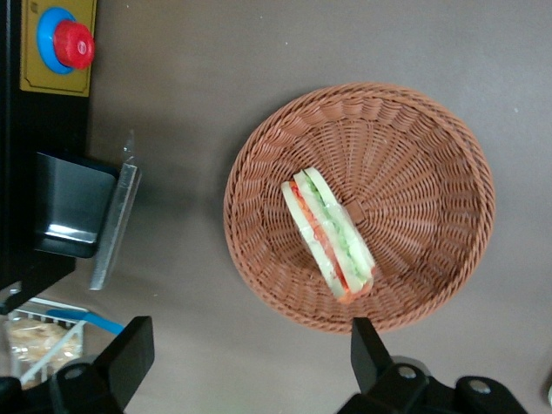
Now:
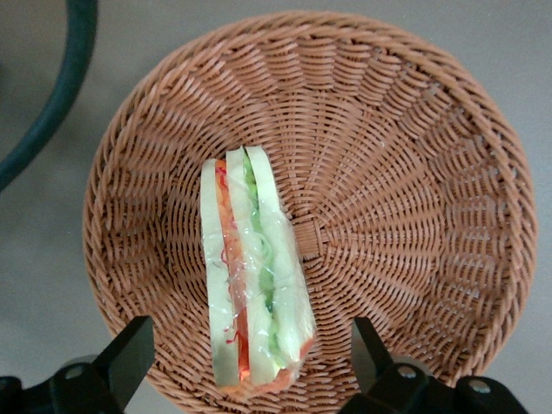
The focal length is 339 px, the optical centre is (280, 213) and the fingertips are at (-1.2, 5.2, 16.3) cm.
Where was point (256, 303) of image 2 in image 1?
[341, 256]
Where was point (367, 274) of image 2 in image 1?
[397, 221]
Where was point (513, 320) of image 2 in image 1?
[475, 262]
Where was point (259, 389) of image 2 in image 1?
[356, 295]
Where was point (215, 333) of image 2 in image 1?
[326, 275]
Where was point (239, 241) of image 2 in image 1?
[321, 226]
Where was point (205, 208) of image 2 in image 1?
[294, 213]
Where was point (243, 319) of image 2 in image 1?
[338, 266]
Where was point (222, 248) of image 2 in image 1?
[313, 233]
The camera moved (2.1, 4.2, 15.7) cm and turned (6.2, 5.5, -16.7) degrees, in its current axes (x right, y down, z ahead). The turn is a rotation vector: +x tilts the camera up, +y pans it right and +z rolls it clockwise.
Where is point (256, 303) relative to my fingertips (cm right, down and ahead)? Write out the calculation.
Match in image 1: (341, 256)
Lens distortion: small
With the camera's turn undone = (341, 256) rotated by (-6.2, -5.5, 16.7) degrees = (289, 304)
Parallax in x = 289 - 256 = 33 px
Pixels from centre = 289 - 280 = 9 px
Depth = (focal length * move right - pixels from centre * move ahead) / parallax = (339 * 2.1 - 9 * 15.7) / 33 = (711.9 - 141.3) / 33 = 570.6 / 33 = 17.3 cm
Right of the camera = (x - centre x) * depth / focal length = (256 - 280) * 17.3 / 339 = -1.2 cm
Down from the camera = (y - centre y) * depth / focal length = (303 - 213) * 17.3 / 339 = 4.6 cm
Offset = (right, down, depth) - fingertips = (-1.2, 4.6, 17.3) - (-1.2, 5.2, 16.3) = (0.0, -0.6, 1.0) cm
Between the fingers? maybe
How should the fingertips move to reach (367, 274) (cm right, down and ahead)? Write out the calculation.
Match in image 1: (397, 221)
Lens distortion: small
With the camera's turn undone = (397, 221) rotated by (-6.2, -5.5, 16.7) degrees = (351, 285)
Parallax in x = 351 - 367 = -16 px
Pixels from centre = 351 - 280 = 71 px
Depth = (focal length * move right - pixels from centre * move ahead) / parallax = (339 * 2.1 - 71 * 15.7) / (-16) = (711.9 - 1114.7) / (-16) = -402.8 / (-16) = 25.2 cm
Right of the camera = (x - centre x) * depth / focal length = (367 - 280) * 25.2 / 339 = 6.5 cm
Down from the camera = (y - centre y) * depth / focal length = (274 - 213) * 25.2 / 339 = 4.5 cm
Offset = (right, down, depth) - fingertips = (6.5, 4.5, 25.2) - (-1.2, 5.2, 16.3) = (7.7, -0.7, 8.9) cm
Between the fingers? no
